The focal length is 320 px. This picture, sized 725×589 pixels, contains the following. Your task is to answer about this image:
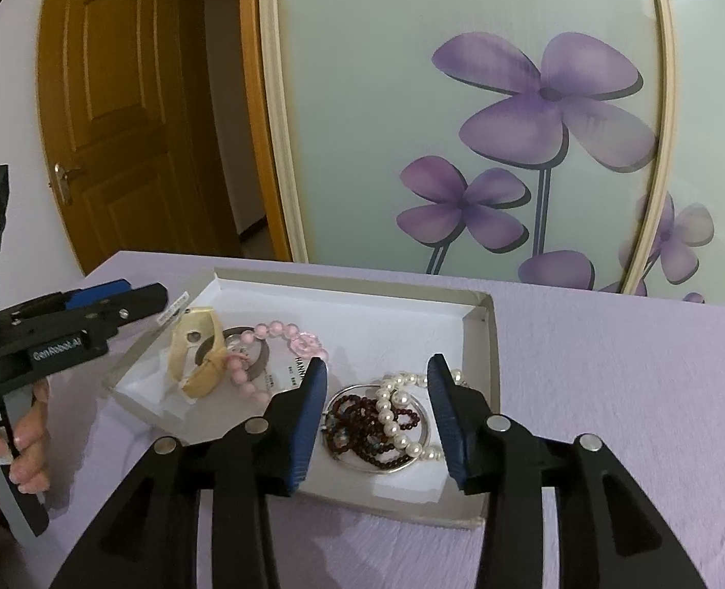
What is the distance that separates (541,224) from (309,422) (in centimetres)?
63.4

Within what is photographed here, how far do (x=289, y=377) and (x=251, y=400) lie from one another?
35 millimetres

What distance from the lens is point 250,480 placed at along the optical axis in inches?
2.34

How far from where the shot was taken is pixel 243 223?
210.2cm

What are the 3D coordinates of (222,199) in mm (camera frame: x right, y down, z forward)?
(-854, -569, 1723)

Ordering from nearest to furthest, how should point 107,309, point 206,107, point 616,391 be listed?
point 107,309, point 616,391, point 206,107

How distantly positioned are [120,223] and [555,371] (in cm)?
152.5

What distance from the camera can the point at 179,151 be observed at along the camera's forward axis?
1301 mm

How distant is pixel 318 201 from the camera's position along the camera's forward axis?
68.6 cm

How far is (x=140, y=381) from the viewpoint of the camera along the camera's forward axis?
0.752 feet

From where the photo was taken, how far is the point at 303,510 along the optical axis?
0.149 meters

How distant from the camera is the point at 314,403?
99mm

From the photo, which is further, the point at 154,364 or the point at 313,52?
the point at 313,52

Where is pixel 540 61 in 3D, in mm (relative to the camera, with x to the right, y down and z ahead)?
(311, -412, 379)

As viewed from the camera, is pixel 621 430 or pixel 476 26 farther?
pixel 476 26

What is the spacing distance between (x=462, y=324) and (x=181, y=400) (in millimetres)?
245

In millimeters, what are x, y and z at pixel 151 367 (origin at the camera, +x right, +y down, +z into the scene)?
(-198, 69, 242)

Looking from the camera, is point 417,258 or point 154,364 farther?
point 417,258

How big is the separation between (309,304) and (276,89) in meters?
0.506

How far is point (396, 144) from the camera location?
1.846ft

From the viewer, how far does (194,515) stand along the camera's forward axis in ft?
0.185

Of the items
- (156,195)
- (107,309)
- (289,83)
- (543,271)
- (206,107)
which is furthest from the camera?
(206,107)

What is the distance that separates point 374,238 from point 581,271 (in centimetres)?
48.5
